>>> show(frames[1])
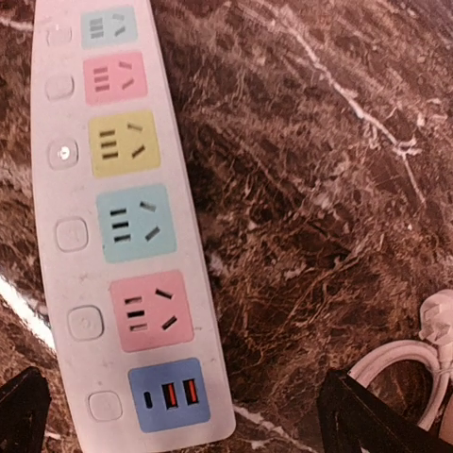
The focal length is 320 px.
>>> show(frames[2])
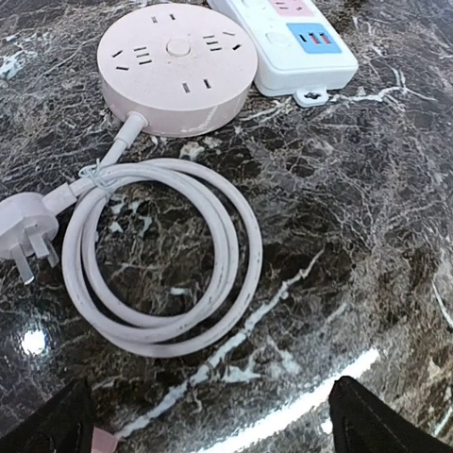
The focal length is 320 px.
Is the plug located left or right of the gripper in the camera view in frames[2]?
Left.
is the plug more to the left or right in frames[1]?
Right.
